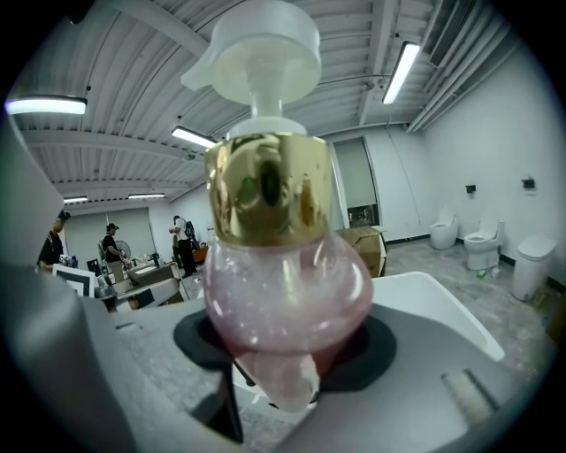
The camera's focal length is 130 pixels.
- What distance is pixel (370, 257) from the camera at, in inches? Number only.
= 58.8
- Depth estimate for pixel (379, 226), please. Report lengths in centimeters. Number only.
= 272.4
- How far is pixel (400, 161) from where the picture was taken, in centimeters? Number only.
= 227.3
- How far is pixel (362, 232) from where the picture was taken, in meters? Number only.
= 1.744
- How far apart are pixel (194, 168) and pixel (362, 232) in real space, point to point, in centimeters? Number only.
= 443.0
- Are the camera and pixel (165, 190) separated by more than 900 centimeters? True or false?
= false
